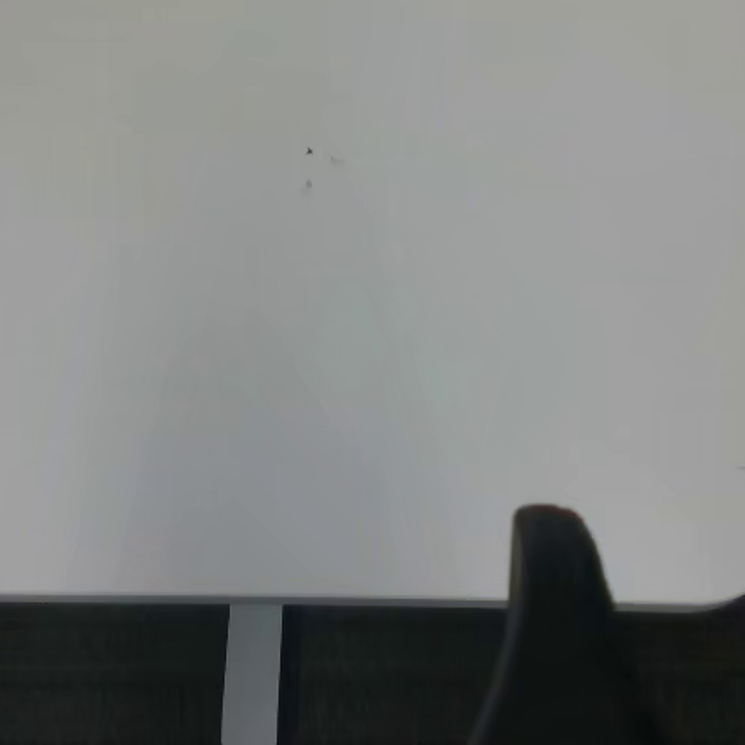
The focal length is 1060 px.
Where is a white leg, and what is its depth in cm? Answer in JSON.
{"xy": [253, 671], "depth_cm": 120.8}
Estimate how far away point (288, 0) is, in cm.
60.1
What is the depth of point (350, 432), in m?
0.495
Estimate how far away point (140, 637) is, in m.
1.255
